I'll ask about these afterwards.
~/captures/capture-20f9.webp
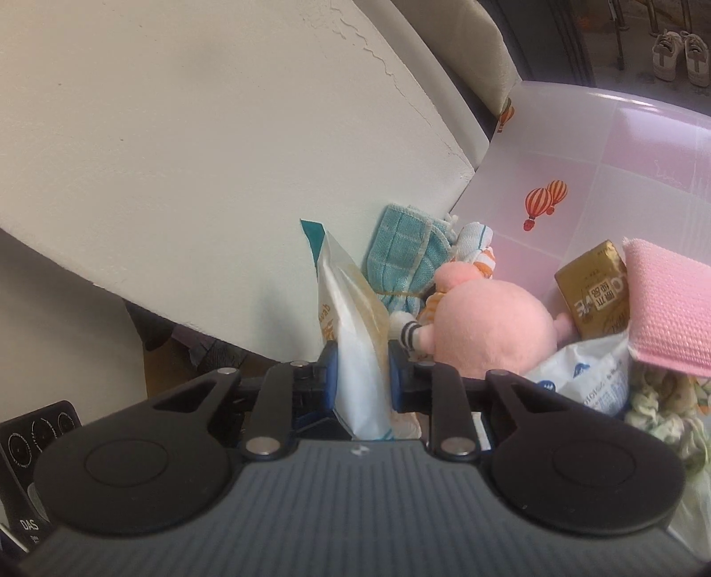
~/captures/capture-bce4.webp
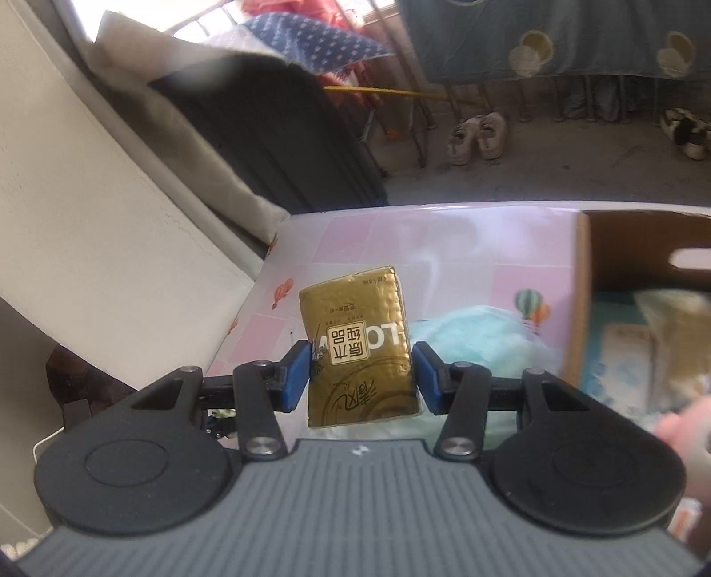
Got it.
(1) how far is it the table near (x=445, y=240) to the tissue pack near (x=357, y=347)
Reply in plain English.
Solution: About 13.6 in apart.
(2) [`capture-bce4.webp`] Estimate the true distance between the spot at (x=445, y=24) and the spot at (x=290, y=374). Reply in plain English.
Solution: Around 50.8 in.
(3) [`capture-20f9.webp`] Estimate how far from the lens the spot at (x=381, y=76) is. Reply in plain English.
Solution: The camera is 9.5 in from the spot at (x=381, y=76).
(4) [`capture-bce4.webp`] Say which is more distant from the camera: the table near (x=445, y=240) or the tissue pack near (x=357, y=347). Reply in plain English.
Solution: I think the table.
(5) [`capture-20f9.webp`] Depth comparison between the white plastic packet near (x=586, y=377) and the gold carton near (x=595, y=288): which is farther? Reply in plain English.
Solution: Looks like the gold carton.
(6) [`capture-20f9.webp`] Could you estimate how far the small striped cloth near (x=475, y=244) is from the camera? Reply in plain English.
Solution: Its depth is about 10.7 in.
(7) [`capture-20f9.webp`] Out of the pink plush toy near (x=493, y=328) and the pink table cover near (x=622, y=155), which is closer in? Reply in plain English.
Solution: Closer: the pink plush toy
